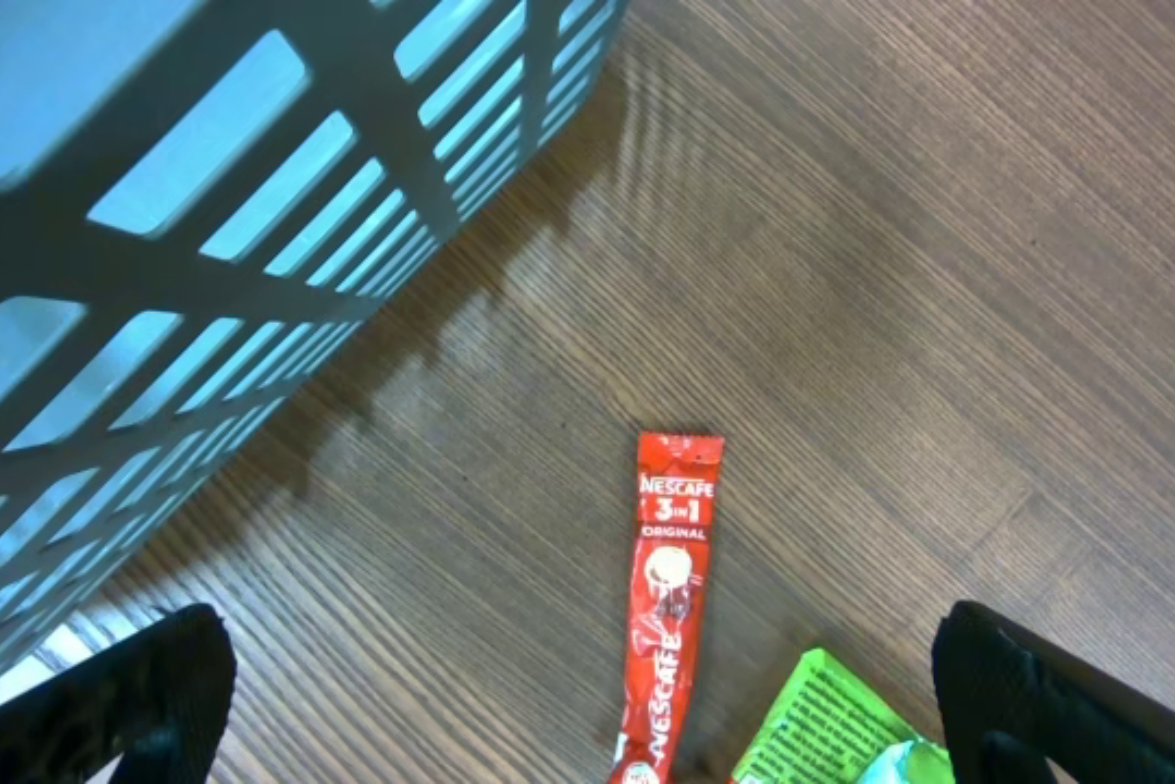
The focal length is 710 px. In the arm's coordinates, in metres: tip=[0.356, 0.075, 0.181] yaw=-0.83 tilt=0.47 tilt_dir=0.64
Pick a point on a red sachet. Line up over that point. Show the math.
Red sachet: pixel (679, 458)
Going straight down, the gripper lands at: (562, 479)
Gap right in the picture: about 0.048 m
Gap up in the picture: about 0.009 m
Picture right, in the arm's axes = (cos(yaw), sin(yaw)) = (cos(-0.83), sin(-0.83)) = (0.675, -0.738)
Picture up, in the arm's axes = (-sin(yaw), cos(yaw)) = (0.738, 0.675)
Move = gap right * picture right + gap up * picture up = 0.048 * (0.675, -0.738) + 0.009 * (0.738, 0.675) = (0.039, -0.029) m
Target = tip + move = (0.356, 0.075) + (0.039, -0.029) = (0.395, 0.046) m
Distance to move = sqrt(0.039^2 + (-0.029)^2) = 0.049 m
Lined up before moving (within 0.02 m)? 0.049 >= 0.02, so no
